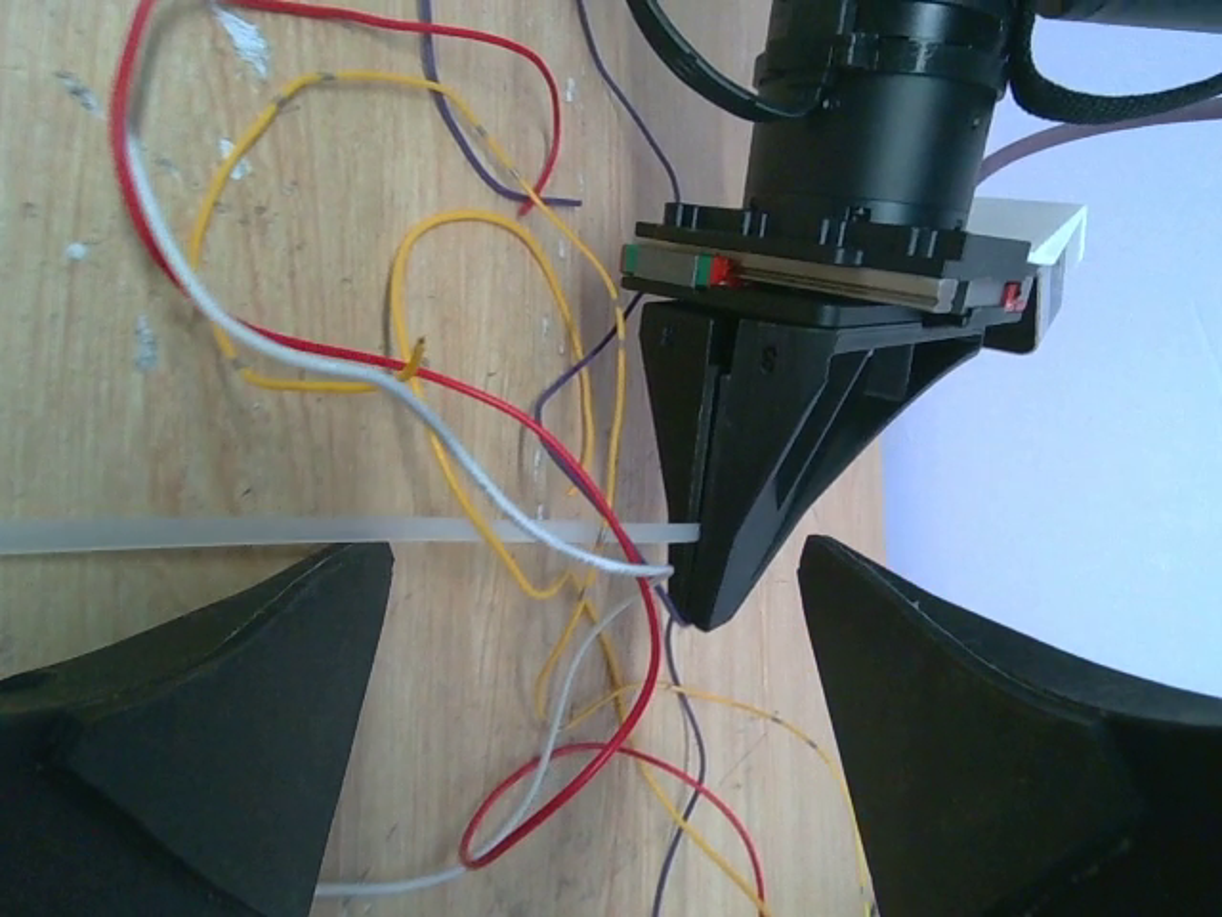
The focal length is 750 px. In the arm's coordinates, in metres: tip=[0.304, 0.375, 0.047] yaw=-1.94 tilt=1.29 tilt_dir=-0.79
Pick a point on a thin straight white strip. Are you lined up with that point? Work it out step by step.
Thin straight white strip: pixel (65, 535)
Where the gripper would land if lowered vertically: (442, 561)
Gap right in the picture ≈ -0.076 m
Gap up in the picture ≈ 0.000 m
Picture right, in the arm's axes = (cos(yaw), sin(yaw)) = (cos(-1.94), sin(-1.94)) = (-0.361, -0.933)
Picture up, in the arm's axes = (-sin(yaw), cos(yaw)) = (0.933, -0.361)
Move = gap right × picture right + gap up × picture up = -0.076 × (-0.361, -0.933) + 0.000 × (0.933, -0.361) = (0.027, 0.071) m
Goal = tip + move = (0.304, 0.375) + (0.027, 0.071) = (0.331, 0.446) m
Distance to move = √(0.027² + 0.071²) = 0.076 m
Lined up (within 0.02 m)? 0.076 ≥ 0.02, so no
